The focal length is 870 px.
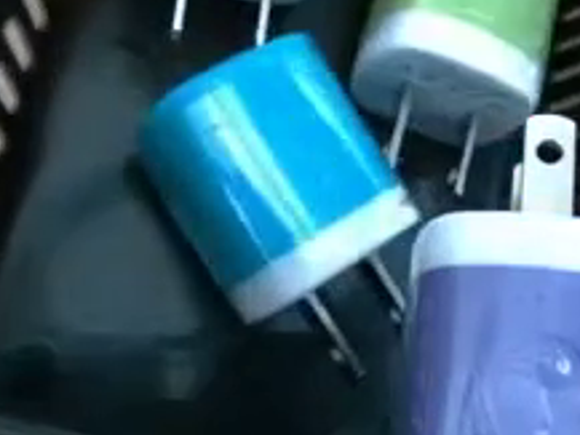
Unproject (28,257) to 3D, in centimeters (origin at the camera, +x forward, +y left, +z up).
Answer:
(14.5, 4.0, -0.7)

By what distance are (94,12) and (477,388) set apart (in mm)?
100

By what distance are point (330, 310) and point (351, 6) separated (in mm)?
58

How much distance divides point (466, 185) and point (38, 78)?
0.253 ft

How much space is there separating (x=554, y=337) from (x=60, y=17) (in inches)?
4.09

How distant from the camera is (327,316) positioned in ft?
0.505

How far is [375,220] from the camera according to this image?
0.130 m

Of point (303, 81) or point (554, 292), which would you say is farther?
point (303, 81)

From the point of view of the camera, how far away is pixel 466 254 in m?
0.091

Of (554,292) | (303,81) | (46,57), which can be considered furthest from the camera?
(46,57)

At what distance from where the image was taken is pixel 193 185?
0.130 meters

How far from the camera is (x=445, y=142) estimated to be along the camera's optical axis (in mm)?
166

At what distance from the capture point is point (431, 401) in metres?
0.088

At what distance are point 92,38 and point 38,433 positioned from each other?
0.065 meters

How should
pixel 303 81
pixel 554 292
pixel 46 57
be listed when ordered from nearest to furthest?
1. pixel 554 292
2. pixel 303 81
3. pixel 46 57

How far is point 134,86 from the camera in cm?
15.5

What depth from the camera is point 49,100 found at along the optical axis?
0.497 feet

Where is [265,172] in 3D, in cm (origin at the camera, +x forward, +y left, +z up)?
(12.7, 0.3, 0.6)

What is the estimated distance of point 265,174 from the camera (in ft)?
0.416

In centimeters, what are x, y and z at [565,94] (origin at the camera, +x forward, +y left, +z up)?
(16.4, -5.3, 2.4)

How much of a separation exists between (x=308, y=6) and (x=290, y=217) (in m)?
0.056
